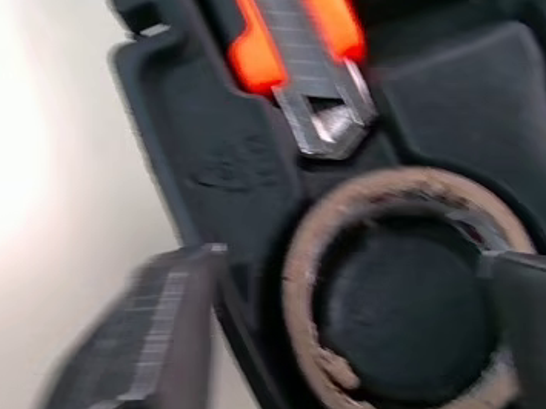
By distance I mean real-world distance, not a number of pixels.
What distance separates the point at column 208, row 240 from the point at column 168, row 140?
about 2.2 centimeters

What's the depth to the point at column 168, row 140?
about 12.1 centimeters

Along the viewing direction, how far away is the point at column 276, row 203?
about 11.8 centimeters

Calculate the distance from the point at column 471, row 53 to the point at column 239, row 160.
about 5.5 centimeters

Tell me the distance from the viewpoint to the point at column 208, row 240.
about 11.5 centimeters

